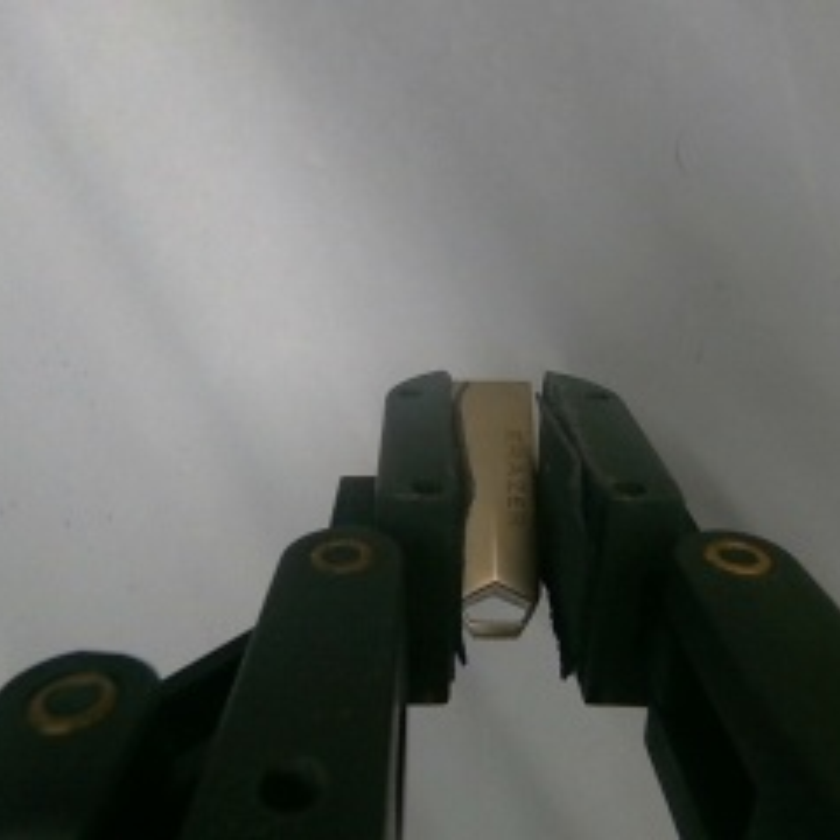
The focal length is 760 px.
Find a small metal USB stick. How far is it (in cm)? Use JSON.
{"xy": [498, 509], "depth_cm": 9.2}
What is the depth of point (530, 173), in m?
0.144
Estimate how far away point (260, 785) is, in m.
0.047
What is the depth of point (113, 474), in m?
0.142
